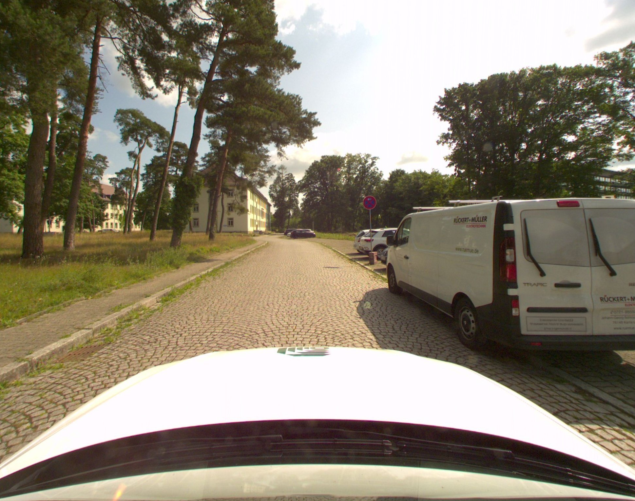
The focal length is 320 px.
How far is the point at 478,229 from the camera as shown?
4.13 metres

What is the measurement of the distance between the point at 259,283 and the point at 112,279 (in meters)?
3.85

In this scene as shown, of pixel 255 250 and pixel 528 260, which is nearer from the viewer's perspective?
pixel 528 260

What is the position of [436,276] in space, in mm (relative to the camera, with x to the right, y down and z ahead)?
(1915, 394, 5331)

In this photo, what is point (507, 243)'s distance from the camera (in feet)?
12.2

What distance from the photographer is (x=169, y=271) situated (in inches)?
437

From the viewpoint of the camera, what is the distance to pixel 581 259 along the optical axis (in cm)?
368

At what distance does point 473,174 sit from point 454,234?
57761 millimetres

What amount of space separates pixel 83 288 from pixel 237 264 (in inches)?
281

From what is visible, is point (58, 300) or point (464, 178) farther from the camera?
point (464, 178)

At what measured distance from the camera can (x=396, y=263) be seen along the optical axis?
7424 millimetres

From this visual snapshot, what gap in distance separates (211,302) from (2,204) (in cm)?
4835

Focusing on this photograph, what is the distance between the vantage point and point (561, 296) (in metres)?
3.70

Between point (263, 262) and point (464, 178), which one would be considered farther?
point (464, 178)

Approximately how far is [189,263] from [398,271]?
30.7ft

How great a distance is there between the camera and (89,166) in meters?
63.4

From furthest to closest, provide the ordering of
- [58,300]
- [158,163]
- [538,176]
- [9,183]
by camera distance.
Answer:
[158,163], [538,176], [9,183], [58,300]

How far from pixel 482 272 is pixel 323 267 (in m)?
9.08

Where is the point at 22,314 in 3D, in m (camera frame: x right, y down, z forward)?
(-5.03, 1.07, 5.21)

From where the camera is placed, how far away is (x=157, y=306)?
668 centimetres

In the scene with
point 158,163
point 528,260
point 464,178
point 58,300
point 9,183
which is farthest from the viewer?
point 464,178

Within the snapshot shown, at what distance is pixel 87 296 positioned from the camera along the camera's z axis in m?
6.76

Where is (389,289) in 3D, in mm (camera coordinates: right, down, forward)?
(1758, 941, 8109)
